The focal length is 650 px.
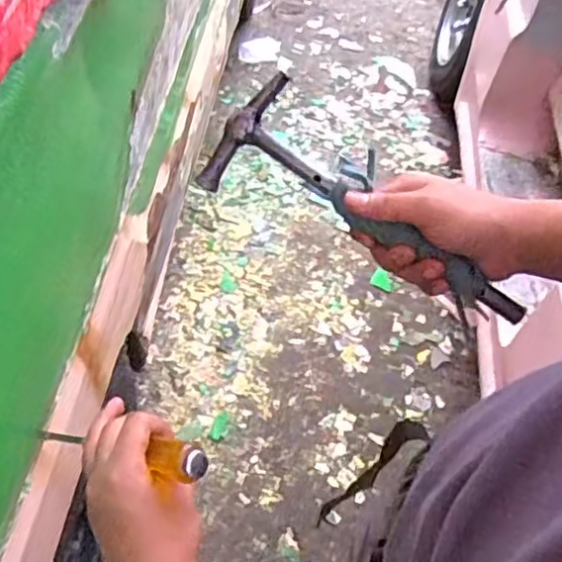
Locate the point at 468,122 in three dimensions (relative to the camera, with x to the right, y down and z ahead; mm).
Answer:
(468, -398, 1628)

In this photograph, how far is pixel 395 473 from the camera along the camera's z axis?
52.66 inches

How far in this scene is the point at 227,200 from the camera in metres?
1.693

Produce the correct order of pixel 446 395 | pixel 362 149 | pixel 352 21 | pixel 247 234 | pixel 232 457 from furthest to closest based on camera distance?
1. pixel 352 21
2. pixel 362 149
3. pixel 247 234
4. pixel 446 395
5. pixel 232 457

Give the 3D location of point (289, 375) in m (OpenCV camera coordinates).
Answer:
(0.018, 0.208, 1.456)

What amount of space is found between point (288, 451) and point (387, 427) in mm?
223

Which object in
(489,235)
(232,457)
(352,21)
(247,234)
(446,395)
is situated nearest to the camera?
(489,235)

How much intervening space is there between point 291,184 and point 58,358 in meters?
1.217

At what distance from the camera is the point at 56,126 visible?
486 mm

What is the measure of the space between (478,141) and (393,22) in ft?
2.997

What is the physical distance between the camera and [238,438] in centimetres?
136.4

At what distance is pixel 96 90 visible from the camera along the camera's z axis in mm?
578

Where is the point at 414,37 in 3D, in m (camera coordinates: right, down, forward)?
(0.451, -0.827, 2.184)

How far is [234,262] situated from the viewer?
5.212ft

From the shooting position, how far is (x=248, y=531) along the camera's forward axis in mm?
1262

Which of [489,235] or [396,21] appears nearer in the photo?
[489,235]

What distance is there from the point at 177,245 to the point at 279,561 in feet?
2.408

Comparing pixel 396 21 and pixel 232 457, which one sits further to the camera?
pixel 396 21

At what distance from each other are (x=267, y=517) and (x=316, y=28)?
5.117ft

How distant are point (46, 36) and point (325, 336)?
1.147 metres

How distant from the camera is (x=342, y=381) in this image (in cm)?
147.2

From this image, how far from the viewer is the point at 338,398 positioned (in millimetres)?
1450
